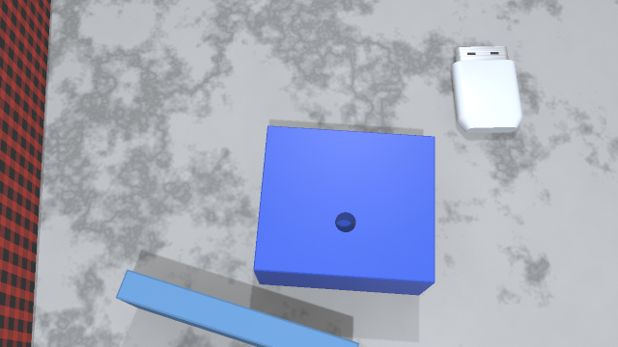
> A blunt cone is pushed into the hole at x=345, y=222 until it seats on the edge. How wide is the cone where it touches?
9 millimeters
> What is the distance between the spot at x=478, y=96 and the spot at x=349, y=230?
107 millimeters
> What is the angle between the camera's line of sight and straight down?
19°
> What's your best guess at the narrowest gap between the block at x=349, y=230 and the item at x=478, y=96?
30 millimeters
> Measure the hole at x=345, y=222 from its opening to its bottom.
13 millimeters
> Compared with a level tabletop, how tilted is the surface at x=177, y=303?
0°
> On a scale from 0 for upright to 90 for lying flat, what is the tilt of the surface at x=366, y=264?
90°
